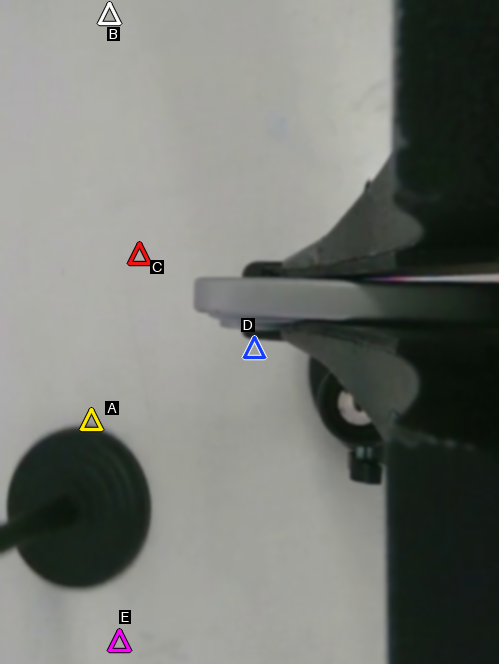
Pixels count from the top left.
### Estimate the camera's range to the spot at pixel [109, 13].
Roughly 0.405 m

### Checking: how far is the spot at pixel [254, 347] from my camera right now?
Roughly 0.364 m

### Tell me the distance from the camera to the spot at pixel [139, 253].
Roughly 0.390 m

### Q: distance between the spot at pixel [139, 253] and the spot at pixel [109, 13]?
Roughly 0.202 m

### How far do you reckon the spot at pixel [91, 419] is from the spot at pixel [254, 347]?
Roughly 0.136 m

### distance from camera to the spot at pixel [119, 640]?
Roughly 0.382 m

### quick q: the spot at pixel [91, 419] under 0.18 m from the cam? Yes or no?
No

